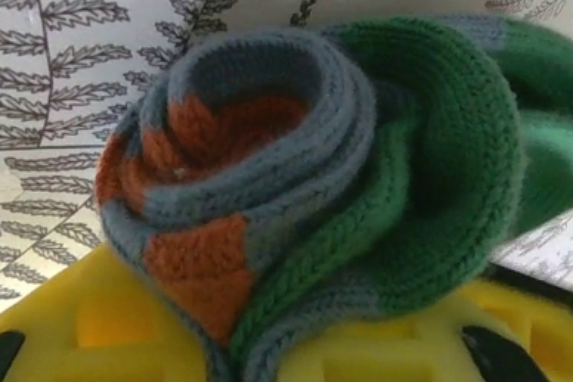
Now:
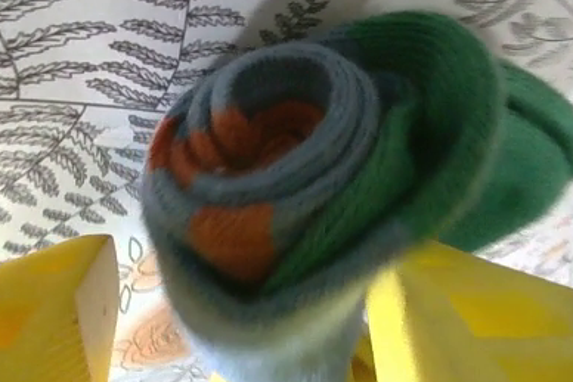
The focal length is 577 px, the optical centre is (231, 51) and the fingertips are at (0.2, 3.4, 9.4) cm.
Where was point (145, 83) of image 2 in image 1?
[12, 113]
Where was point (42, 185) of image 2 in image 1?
out of view
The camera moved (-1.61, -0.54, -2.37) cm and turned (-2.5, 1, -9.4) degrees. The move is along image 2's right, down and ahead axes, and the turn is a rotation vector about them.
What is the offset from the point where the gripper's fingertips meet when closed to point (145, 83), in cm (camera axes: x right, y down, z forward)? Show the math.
Same point in image 1: (12, 113)
Lens distortion: small
With the camera's turn undone = (12, 113) rotated by (2.5, -1, 9.4) degrees = (-4, 51)
Parallax in x = -4 - 145 = -149 px
Pixels from centre = -4 - 231 = -235 px
Depth = (focal length × move right - pixels from centre × move ahead) / parallax = (577 × (-1.61) - (-235) × (-2.37)) / (-149) = (-928.97 - 556.95) / (-149) = -1485.92 / (-149) = 10.0 cm
Right of the camera = (x - centre x) × depth / focal length = (145 - 231) × 10.0 / 577 = -1.5 cm
Down from the camera = (y - centre y) × depth / focal length = (83 - 51) × 10.0 / 577 = 0.6 cm
Offset = (right, down, depth) - fingertips = (-1.5, 0.6, 10.0) - (0.2, 3.4, 9.4) = (-1.7, -2.8, 0.6) cm
Between the fingers? no
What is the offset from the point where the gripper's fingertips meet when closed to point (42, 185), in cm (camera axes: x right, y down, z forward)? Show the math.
Same point in image 1: out of view, so can't triangulate
Depth by eye ≈ 10.4 cm
Right of the camera = (x - centre x) × depth / focal length = (42 - 231) × 10.4 / 577 = -3.4 cm
Down from the camera = (y - centre y) × depth / focal length = (185 - 51) × 10.4 / 577 = 2.4 cm
Offset = (right, down, depth) - fingertips = (-3.4, 2.4, 10.4) - (0.2, 3.4, 9.4) = (-3.6, -1.0, 1.0) cm
Between the fingers? maybe
